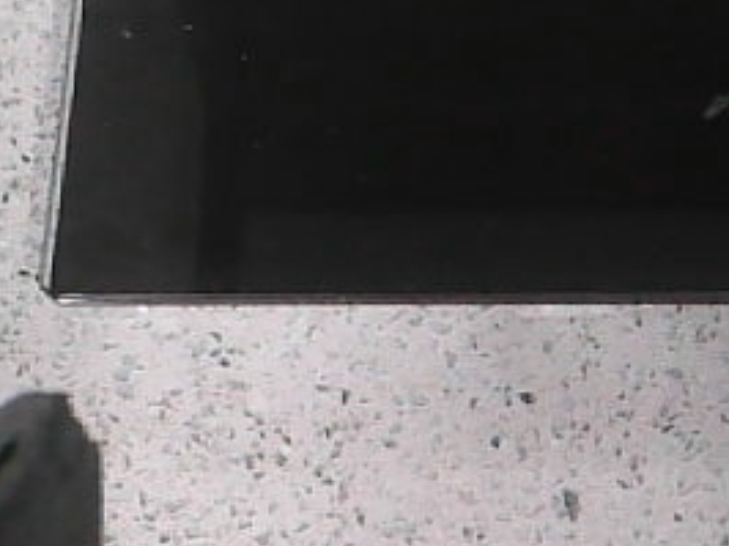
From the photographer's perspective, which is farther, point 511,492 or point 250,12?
point 250,12

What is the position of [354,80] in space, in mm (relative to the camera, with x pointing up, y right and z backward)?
(44, -2, -305)

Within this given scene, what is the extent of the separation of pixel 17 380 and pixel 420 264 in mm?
86

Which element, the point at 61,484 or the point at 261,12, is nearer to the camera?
the point at 61,484

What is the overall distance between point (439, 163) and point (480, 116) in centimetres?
1.5

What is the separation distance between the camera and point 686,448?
27.8 centimetres

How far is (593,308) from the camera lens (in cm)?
28.9

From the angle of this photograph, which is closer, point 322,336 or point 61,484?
point 61,484

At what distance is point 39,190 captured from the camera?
0.303 metres

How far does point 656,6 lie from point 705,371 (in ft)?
0.289

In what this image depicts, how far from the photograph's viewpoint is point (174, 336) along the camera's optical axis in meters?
0.290

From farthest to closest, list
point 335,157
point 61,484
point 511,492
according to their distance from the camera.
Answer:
point 335,157 > point 511,492 > point 61,484

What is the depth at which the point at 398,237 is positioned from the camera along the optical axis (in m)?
0.292

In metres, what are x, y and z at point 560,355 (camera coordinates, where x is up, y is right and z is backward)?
(-0.018, 0.042, -0.286)

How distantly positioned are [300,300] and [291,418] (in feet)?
0.083

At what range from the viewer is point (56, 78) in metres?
0.313

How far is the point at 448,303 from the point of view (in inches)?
11.42

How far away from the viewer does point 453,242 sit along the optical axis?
0.291m

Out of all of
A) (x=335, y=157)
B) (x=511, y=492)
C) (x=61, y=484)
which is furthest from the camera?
(x=335, y=157)

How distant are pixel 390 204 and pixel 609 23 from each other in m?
0.069

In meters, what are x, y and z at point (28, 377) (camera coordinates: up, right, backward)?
(-0.021, -0.069, -0.288)

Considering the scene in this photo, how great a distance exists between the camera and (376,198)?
0.295 metres

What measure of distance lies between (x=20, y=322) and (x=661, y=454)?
5.39 inches
